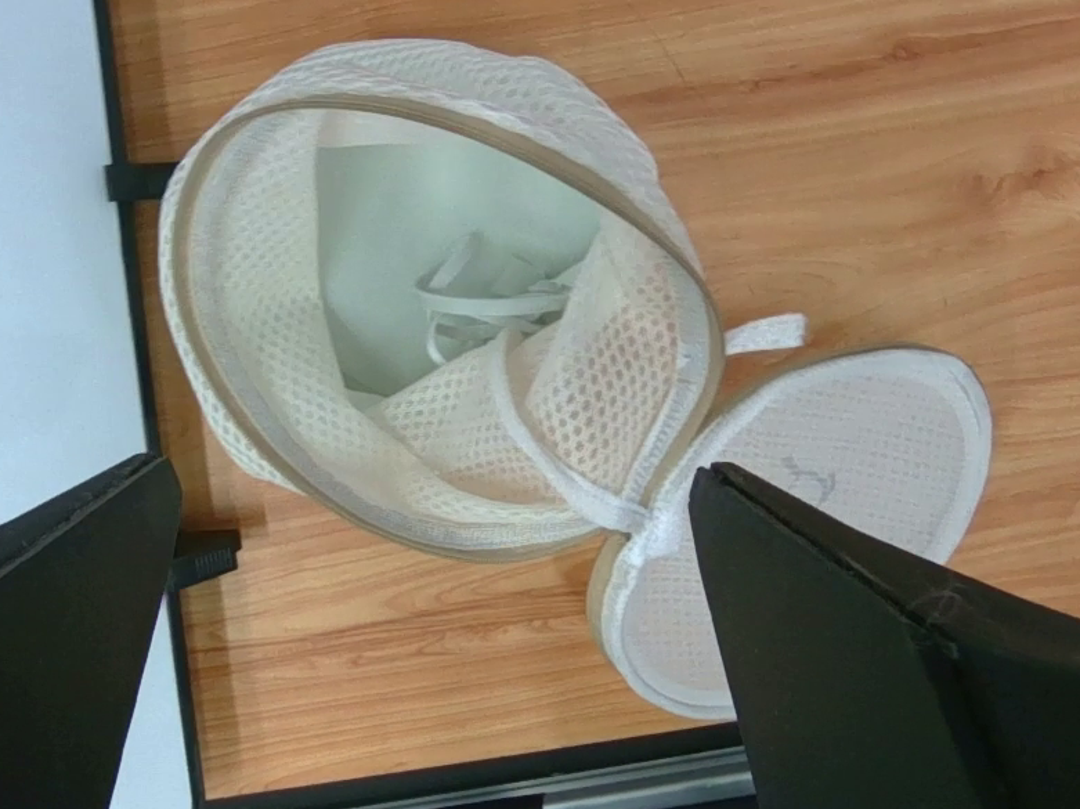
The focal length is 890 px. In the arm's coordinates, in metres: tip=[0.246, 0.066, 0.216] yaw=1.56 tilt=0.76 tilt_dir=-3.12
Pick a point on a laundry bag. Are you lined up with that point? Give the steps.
Laundry bag: pixel (434, 339)
Spot straight below the gripper: (450, 373)
Error right in the image: about -0.007 m
Error up in the image: about 0.008 m
Image right, in the arm's axes = (cos(yaw), sin(yaw)) = (cos(1.56), sin(1.56)) = (0.011, 1.000)
Image up, in the arm's axes = (-sin(yaw), cos(yaw)) = (-1.000, 0.011)
Move = error right * image right + error up * image up = -0.007 * (0.011, 1.000) + 0.008 * (-1.000, 0.011) = (-0.008, -0.007) m
Goal = tip + move = (0.246, 0.066) + (-0.008, -0.007) = (0.238, 0.059) m
Distance to move = sqrt((-0.008)^2 + (-0.007)^2) = 0.011 m
Lined up (within 0.02 m)? 0.011 < 0.02, so yes
